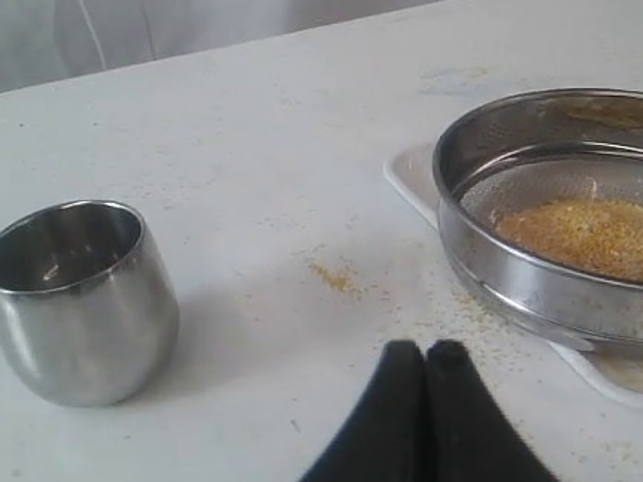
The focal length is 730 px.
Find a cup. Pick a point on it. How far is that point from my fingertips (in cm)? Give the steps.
Where the fingertips would meet: pixel (424, 394), depth ≈ 12.0 cm
Cup: pixel (76, 287), depth ≈ 29.5 cm
Forward = object depth - fingertip depth = 29.5 - 12.0 = 17.5 cm
Right of the fingertips ≈ -13.6 cm
Down from the fingertips ≈ 0.4 cm
Straight-line distance = √(forward² + right² + down²) = √(17.5² + (-13.6)² + 0.4²) = 22.2 cm
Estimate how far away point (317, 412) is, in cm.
32.6
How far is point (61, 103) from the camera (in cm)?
61.2
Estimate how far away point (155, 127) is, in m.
0.567
